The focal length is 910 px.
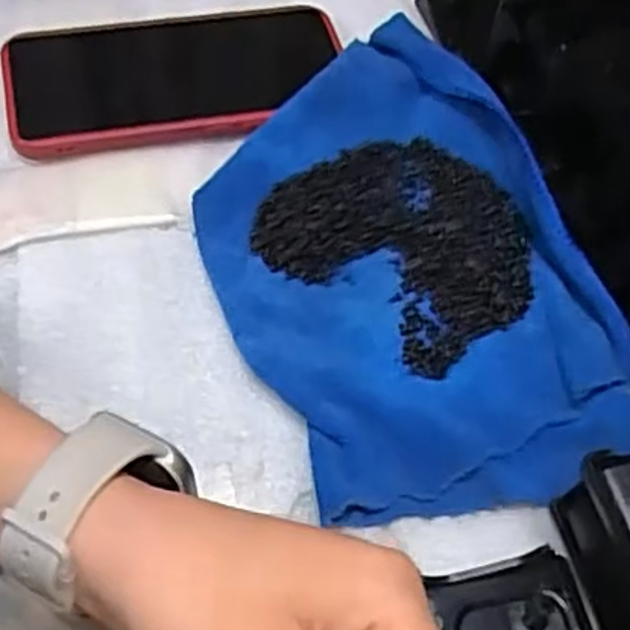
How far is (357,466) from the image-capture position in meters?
0.34

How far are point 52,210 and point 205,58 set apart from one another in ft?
0.41

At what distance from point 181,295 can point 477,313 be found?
12.4 centimetres

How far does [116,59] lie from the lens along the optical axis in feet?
1.50

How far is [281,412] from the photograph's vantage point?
0.36 meters

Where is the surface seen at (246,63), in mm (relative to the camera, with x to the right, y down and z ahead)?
(-35, -131, 471)

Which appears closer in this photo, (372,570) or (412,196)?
(372,570)

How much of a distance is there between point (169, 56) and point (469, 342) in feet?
0.71

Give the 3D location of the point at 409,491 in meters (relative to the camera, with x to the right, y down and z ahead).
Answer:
(0.035, 0.065, 0.340)

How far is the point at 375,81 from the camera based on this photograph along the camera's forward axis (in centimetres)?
43.8

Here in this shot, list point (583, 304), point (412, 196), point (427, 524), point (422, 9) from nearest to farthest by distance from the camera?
point (427, 524), point (583, 304), point (412, 196), point (422, 9)

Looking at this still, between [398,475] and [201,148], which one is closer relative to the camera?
[398,475]

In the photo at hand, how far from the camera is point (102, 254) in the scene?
393mm

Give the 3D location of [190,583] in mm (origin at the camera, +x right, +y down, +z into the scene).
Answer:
(-33, 70, 241)

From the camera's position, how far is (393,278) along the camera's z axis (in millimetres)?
390

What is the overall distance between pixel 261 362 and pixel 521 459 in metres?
0.11

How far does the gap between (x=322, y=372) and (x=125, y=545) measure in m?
0.12

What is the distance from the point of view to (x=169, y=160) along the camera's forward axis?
419 mm

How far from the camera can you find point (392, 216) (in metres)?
0.41

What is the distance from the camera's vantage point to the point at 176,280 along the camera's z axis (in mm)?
390

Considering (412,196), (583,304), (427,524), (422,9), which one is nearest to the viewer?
(427,524)

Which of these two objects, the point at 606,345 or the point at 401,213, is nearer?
the point at 606,345

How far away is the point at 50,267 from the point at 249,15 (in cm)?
17.7
